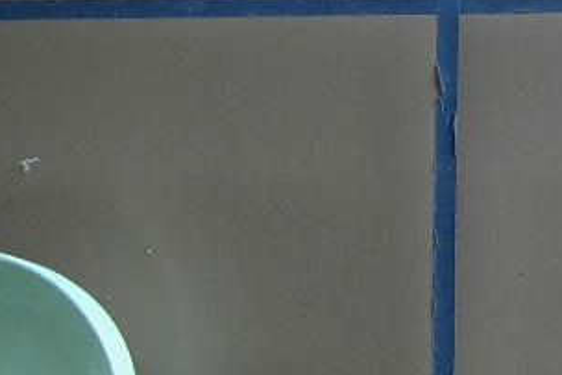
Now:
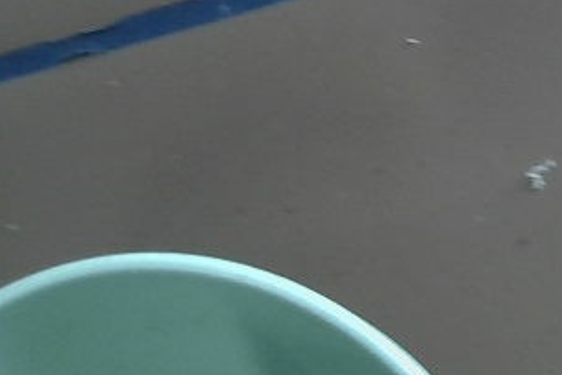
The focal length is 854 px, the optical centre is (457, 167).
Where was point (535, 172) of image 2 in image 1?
[26, 162]
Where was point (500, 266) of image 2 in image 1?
out of view
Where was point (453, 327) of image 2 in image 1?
out of view
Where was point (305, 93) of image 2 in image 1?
out of view
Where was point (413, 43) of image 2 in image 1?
out of view
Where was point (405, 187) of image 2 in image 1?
out of view
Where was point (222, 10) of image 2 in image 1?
out of view
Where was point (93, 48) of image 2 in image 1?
out of view
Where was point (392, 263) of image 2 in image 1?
out of view
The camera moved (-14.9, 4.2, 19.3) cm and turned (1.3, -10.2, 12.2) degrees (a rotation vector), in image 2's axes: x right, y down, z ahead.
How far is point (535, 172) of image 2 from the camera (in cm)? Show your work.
Match in image 1: (26, 162)
Lens distortion: small
Without the rotation = (26, 162) rotated by (-1.3, 10.2, -12.2) degrees = (211, 251)
Disparity in x = 211 - 535 = -324 px
Pixels from centre = 211 - 457 = -246 px
Depth = (focal length · move right - pixels from centre · move ahead) / disparity = (854 · (-14.9) - (-246) · 19.3) / (-324) = (-12724.6 - (-4747.8)) / (-324) = -7976.8 / (-324) = 24.6 cm
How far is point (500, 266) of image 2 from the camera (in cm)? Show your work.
Match in image 1: out of view, so can't triangulate
Depth ≈ 24.9 cm
